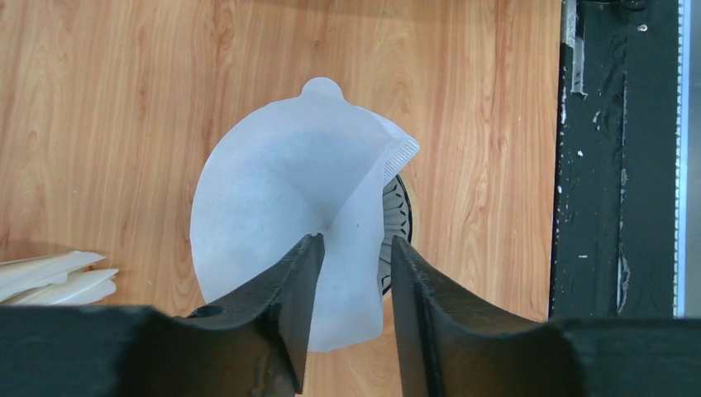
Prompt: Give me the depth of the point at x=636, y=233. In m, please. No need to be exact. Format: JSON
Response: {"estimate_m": 0.36}

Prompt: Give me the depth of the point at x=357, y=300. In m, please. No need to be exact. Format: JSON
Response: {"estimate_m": 0.15}

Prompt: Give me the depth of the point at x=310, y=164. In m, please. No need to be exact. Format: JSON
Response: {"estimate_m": 0.16}

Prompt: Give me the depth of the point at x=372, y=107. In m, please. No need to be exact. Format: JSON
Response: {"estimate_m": 0.38}

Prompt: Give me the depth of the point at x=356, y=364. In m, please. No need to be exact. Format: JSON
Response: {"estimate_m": 0.36}

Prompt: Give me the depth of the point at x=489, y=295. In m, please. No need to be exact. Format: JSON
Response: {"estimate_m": 0.36}

